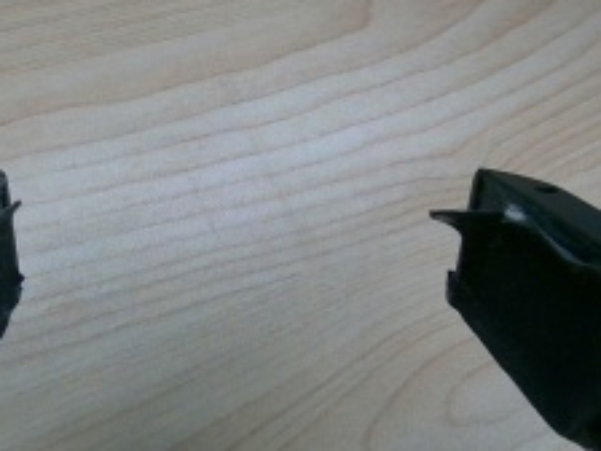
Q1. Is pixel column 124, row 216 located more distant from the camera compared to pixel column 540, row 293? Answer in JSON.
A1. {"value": true}

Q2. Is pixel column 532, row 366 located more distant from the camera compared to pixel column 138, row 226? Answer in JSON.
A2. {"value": false}

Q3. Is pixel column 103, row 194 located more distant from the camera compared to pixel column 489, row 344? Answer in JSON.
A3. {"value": true}

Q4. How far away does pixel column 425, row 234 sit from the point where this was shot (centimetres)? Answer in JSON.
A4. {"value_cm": 17.0}

